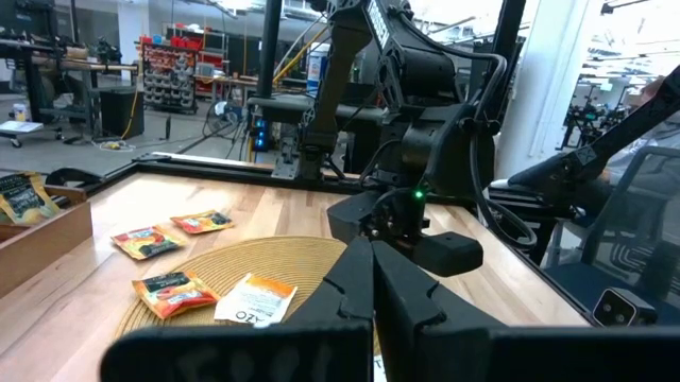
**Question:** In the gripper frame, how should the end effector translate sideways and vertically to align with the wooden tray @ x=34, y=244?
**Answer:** left: 34.3 cm, then down: 12.1 cm

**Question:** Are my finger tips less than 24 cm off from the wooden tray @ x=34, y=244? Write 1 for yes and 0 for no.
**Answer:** 0

